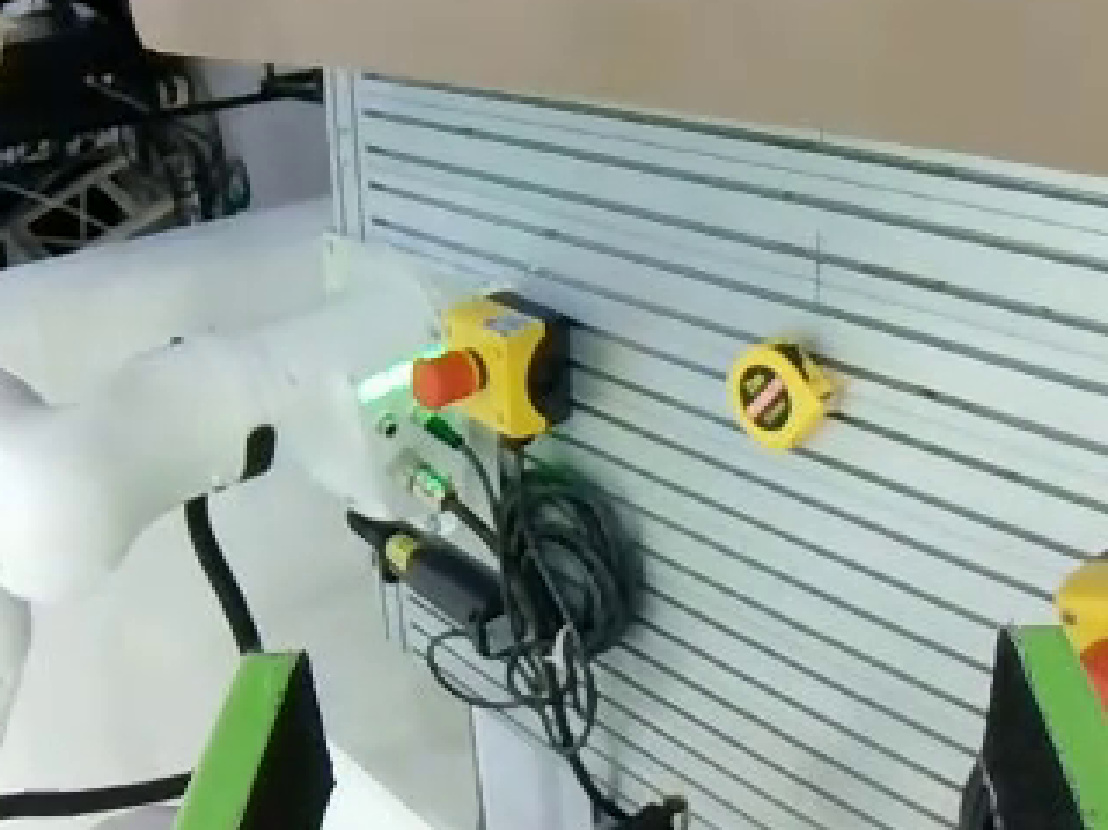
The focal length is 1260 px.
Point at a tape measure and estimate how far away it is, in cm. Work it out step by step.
Location: (779, 387)
Edges: (741, 355), (815, 429)
Apparent span = √((815 − 741)² + (429 − 355)²) = 105 px
Actual span ≈ 6.1 cm
Distance = focal length × actual span ÷ apparent span = 1260 × 6.1 ÷ 105 = 73.2 cm
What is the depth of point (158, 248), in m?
2.06
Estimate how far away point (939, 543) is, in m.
0.67
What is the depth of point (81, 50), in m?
2.68
